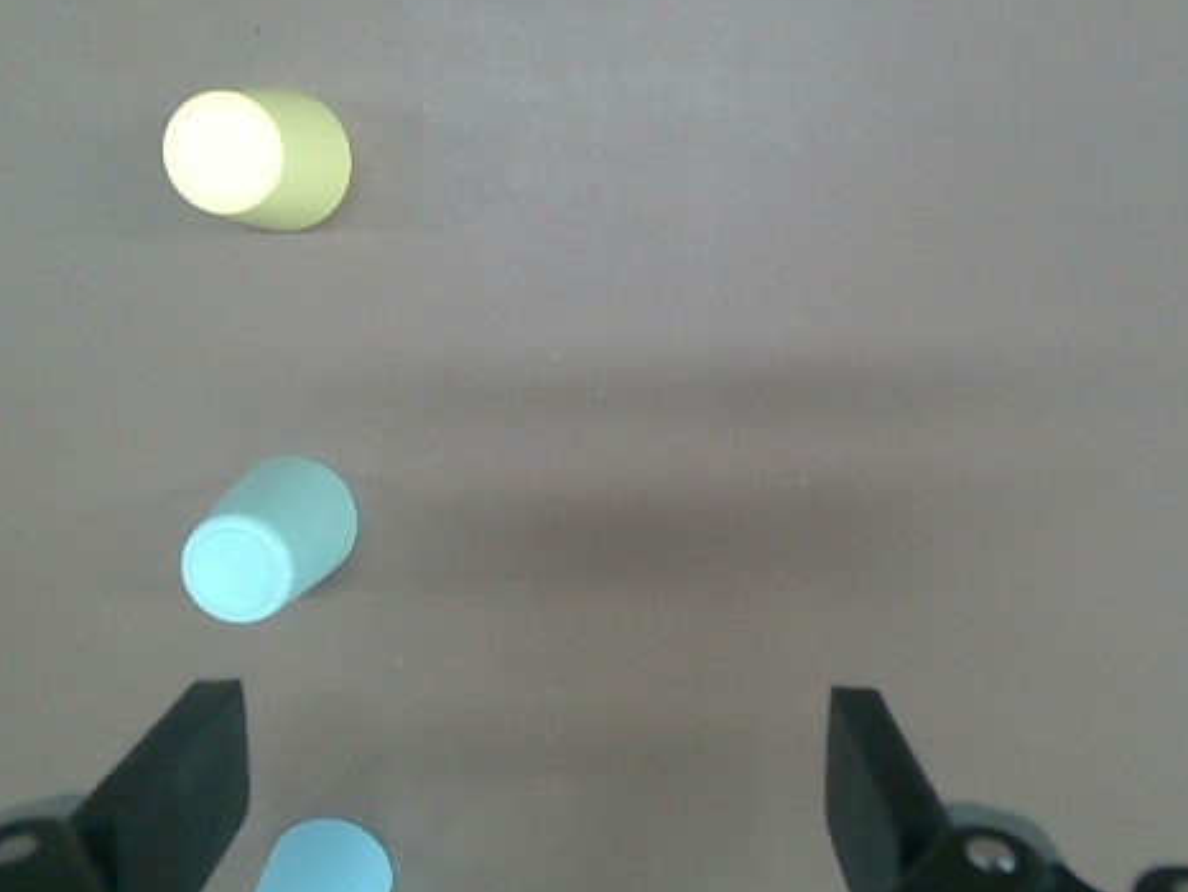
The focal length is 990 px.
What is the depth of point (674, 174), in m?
0.534
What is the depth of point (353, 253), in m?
0.543
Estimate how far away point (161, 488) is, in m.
0.564
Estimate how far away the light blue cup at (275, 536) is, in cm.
51.4
